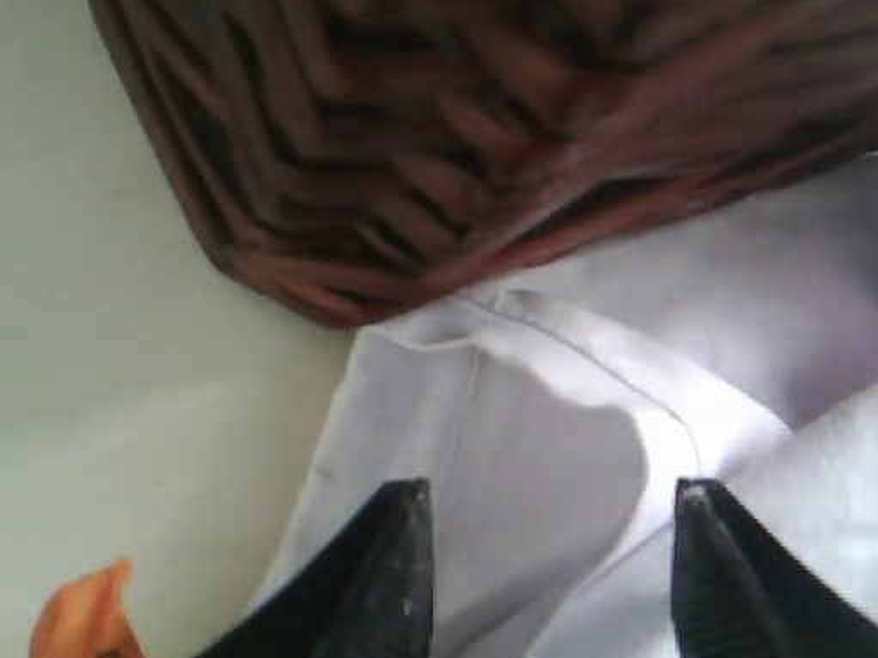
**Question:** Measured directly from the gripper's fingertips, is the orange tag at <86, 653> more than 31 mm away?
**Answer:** yes

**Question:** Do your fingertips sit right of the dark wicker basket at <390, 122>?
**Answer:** yes

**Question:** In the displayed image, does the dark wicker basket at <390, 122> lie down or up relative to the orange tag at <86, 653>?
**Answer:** up

